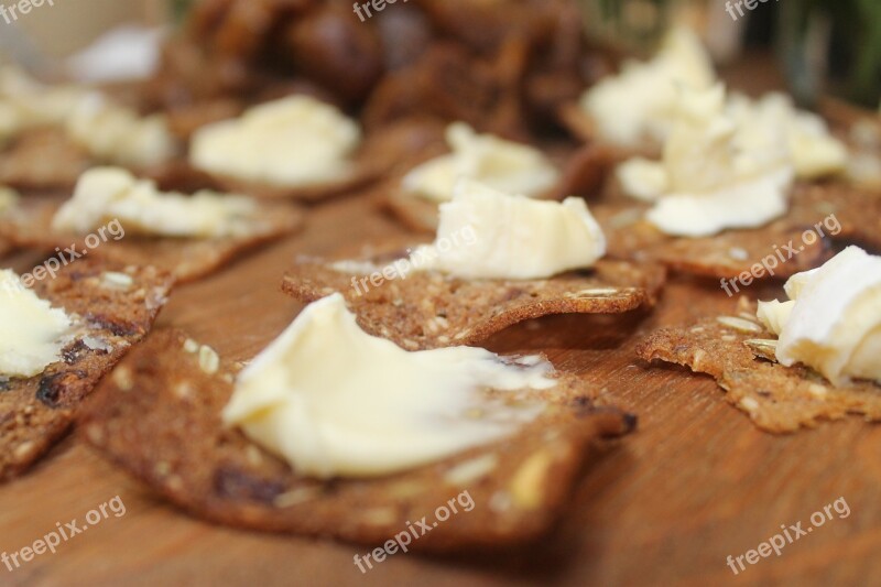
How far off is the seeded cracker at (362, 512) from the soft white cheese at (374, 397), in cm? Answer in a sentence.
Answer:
The 3D distance between the soft white cheese at (374, 397) and the seeded cracker at (362, 512) comes to 1.6 cm.
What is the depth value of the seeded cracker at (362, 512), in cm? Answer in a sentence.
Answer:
The camera sees the seeded cracker at (362, 512) at a depth of 13.3 cm.
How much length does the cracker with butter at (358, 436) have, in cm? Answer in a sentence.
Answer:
At its longest, the cracker with butter at (358, 436) measures roughly 6.0 cm.
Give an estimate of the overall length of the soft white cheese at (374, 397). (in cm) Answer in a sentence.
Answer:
Tip to tip, the soft white cheese at (374, 397) measures about 3.4 cm.
